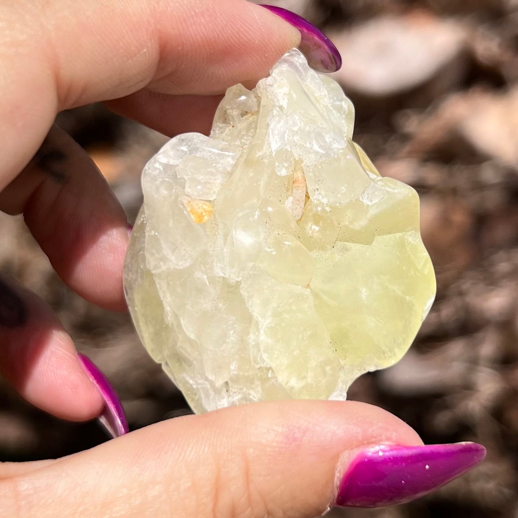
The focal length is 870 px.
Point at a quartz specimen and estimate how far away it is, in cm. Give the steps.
Pixel: (274, 249)
Opposite edges: (259, 399), (295, 50)
Size in the image = √((295 - 259)² + (399 - 50)²) = 351 px
Physical size ≈ 5.7 cm
Depth = focal length × physical size / size in the image = 870 × 5.7 / 351 = 14.1 cm
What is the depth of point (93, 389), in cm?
16.8
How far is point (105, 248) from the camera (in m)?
0.180
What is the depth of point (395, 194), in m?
0.139
